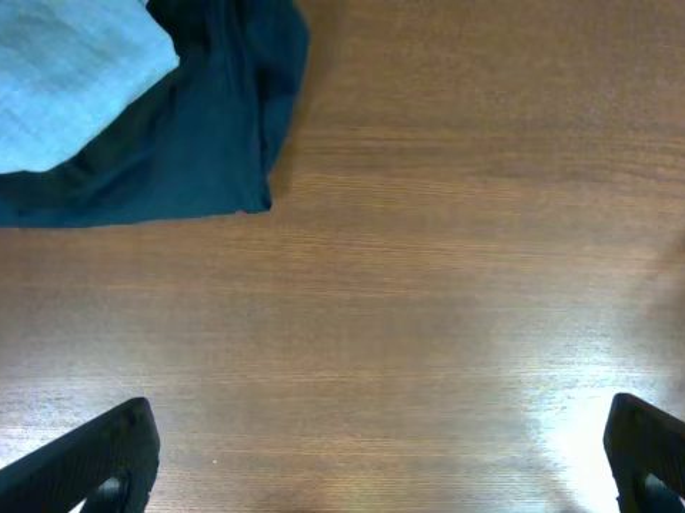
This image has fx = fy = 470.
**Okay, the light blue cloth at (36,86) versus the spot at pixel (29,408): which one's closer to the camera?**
The light blue cloth at (36,86).

